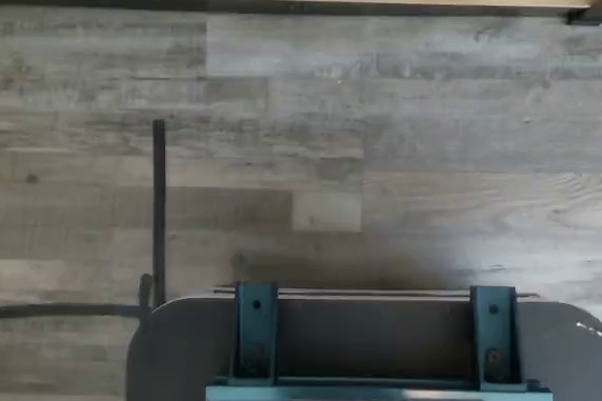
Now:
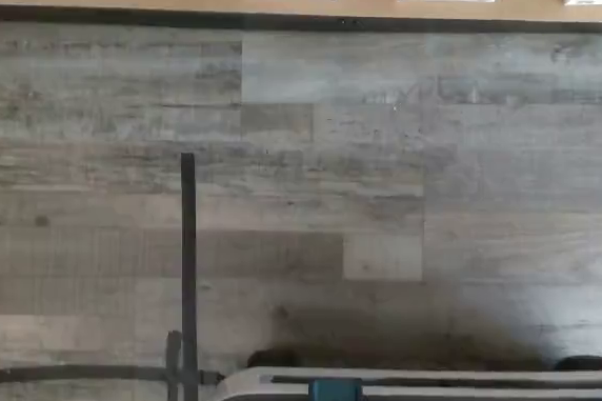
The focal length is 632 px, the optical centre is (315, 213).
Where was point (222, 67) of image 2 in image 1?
[189, 45]
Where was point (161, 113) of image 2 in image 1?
[136, 84]
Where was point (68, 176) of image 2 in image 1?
[55, 139]
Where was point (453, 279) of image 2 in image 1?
[388, 230]
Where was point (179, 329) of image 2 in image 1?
[150, 273]
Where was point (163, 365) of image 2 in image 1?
[136, 304]
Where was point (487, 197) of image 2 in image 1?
[418, 159]
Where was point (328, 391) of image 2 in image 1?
[251, 291]
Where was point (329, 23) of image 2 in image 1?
[281, 7]
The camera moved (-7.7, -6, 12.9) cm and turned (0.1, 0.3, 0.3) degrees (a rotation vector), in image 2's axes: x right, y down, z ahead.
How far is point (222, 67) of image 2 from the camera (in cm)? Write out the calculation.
In image 1: (189, 45)
Lens distortion: small
Corrected for the turn = (189, 45) rotated by (-0.1, -0.3, -0.3) degrees = (185, 47)
Shift in x = 185 - 222 = -37 px
Pixels from centre = 185 - 315 = -130 px
Depth = (focal length × move right - pixels from centre × move ahead) / shift = (632 × (-7.7) - (-130) × 12.9) / (-37) = (-4866.4 - (-1677)) / (-37) = -3189.4 / (-37) = 86.2 cm
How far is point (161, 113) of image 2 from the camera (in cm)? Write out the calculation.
In image 1: (136, 84)
Lens distortion: small
Corrected for the turn = (136, 84) rotated by (-0.1, -0.3, -0.3) degrees = (132, 86)
Shift in x = 132 - 161 = -29 px
Pixels from centre = 132 - 315 = -183 px
Depth = (focal length × move right - pixels from centre × move ahead) / shift = (632 × (-7.7) - (-183) × 12.9) / (-29) = (-4866.4 - (-2360.7)) / (-29) = -2505.7 / (-29) = 86.4 cm
